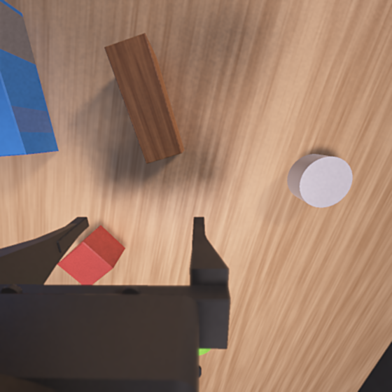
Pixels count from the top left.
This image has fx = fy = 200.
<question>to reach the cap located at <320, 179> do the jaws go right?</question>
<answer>yep</answer>
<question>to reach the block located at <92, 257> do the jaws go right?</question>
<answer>nope</answer>
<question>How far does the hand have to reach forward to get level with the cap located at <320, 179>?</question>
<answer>I'd say 0.038 m.</answer>
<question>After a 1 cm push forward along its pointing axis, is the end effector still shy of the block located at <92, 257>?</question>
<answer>yep</answer>
